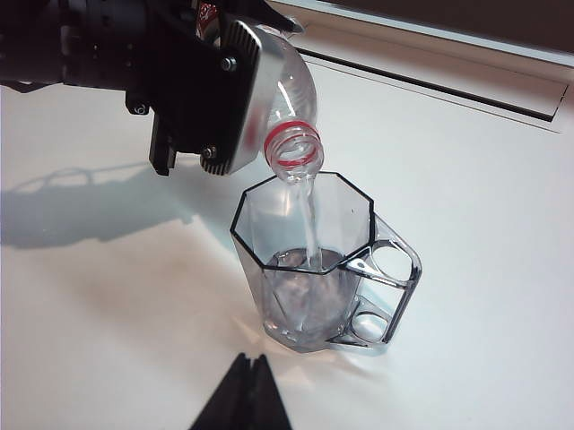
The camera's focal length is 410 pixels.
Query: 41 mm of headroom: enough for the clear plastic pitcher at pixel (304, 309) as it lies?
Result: no
